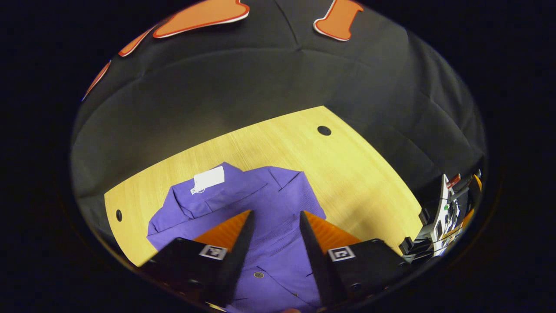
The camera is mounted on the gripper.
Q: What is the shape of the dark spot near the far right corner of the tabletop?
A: The dark spot is round.
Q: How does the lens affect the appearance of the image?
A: The image has strong fisheye distortion, with black areas surrounding the curved view.
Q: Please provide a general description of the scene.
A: A purple garment with a white tag or label lies on a light wood-coloured tabletop, beneath a gripper with black and orange fingers. Dark material bearing large orange shapes with pale edges stands behind the table. Some equipment is partly visible at the right.
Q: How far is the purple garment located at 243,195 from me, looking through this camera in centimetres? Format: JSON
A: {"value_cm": 32.0}
